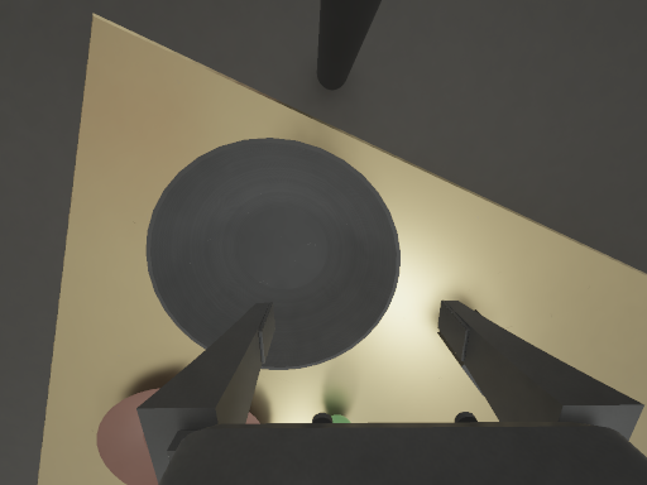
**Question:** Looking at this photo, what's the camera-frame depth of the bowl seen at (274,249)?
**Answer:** 22.7 cm.

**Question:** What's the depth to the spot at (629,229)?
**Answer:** 93.1 cm.

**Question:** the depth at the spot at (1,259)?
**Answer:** 87.0 cm.

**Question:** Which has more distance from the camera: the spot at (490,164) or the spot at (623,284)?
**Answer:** The spot at (490,164).

